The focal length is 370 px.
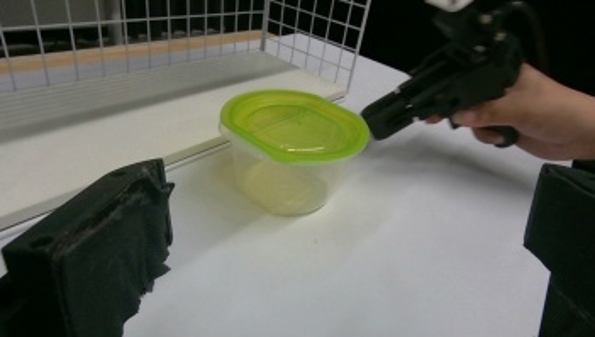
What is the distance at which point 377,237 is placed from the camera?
0.886 ft

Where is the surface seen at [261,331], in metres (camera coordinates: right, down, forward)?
(-0.019, 0.086, 0.196)

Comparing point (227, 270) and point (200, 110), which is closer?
point (227, 270)

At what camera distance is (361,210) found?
0.29 metres

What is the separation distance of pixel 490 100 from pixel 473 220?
0.10 meters

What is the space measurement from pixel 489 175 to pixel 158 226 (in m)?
0.37

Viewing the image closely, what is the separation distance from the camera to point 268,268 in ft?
0.76

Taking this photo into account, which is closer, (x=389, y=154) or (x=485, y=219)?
(x=485, y=219)

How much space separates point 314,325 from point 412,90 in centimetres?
22.8

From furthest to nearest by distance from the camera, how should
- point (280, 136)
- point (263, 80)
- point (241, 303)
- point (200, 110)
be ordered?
point (263, 80) → point (200, 110) → point (280, 136) → point (241, 303)

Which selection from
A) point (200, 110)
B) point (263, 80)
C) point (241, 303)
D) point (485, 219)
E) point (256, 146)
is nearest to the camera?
point (241, 303)

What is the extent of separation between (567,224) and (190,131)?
29.3 cm

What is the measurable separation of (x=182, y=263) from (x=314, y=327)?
0.09 m

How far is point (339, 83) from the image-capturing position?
0.51 m

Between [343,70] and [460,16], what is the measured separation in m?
0.29

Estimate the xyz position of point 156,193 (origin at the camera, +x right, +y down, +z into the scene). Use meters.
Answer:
(-0.031, 0.006, 0.083)

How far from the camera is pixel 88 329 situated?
0.210 ft

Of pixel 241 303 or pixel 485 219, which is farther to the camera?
pixel 485 219

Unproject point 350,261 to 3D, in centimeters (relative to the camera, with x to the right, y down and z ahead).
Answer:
(3.5, 6.3, 24.7)

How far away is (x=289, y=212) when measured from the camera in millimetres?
273

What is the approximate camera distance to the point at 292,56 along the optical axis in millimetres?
533

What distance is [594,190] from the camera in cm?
7.0

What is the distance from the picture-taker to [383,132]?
0.33 m
